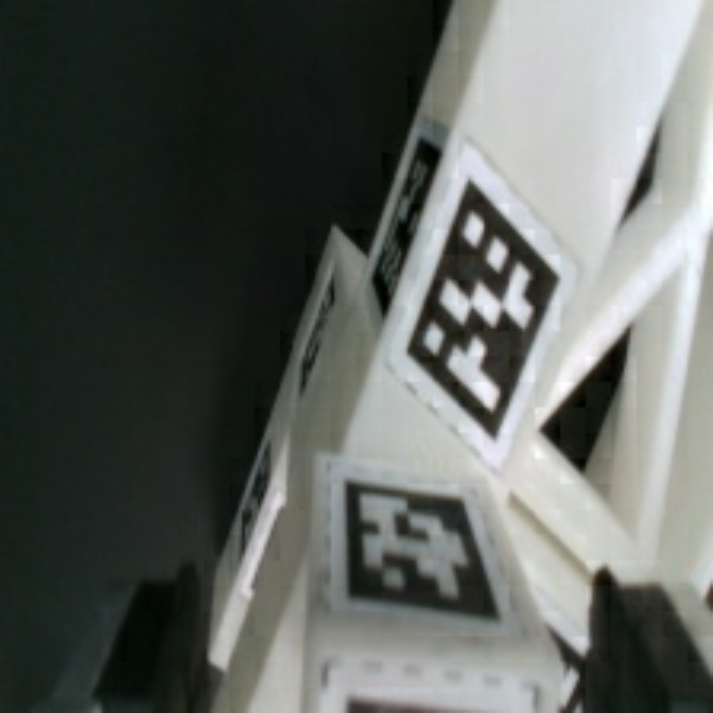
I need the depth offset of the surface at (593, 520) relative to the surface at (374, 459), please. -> Just about 3.0 cm.
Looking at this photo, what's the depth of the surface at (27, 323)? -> Approximately 17.9 cm.
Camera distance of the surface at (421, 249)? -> Maybe 8.5 cm.
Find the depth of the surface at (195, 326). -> Its depth is about 18.7 cm.
